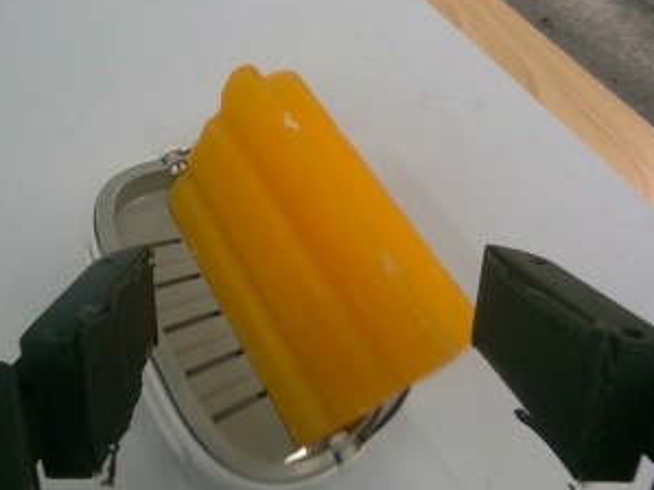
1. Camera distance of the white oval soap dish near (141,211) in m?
0.171 m.
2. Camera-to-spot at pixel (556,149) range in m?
0.249 m.
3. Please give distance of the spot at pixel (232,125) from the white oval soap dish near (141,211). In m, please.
0.050 m.
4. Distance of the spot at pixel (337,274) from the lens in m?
0.139 m.
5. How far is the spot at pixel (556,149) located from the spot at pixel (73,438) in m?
0.248 m.
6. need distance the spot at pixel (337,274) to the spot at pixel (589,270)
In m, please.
0.145 m.
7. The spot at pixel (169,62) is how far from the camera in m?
0.251 m.
